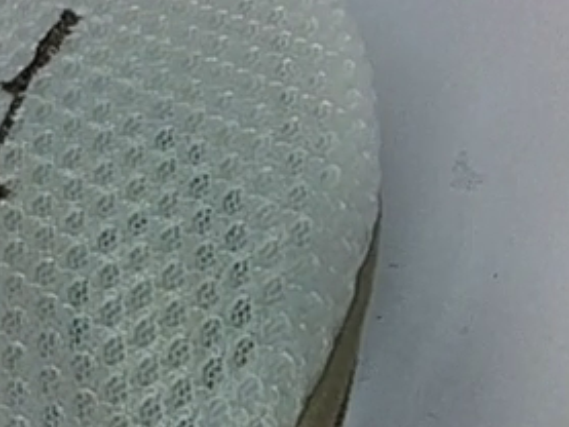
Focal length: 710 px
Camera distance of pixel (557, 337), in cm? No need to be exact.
Roughly 26 centimeters.

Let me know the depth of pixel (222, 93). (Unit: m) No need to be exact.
Pixel (222, 93) sits about 0.11 meters away.

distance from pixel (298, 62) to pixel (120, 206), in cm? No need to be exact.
~4 centimeters

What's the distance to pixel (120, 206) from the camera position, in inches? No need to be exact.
The camera is 4 inches from pixel (120, 206).

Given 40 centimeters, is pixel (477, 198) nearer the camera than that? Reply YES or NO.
YES.

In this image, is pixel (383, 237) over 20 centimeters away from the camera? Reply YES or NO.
YES.

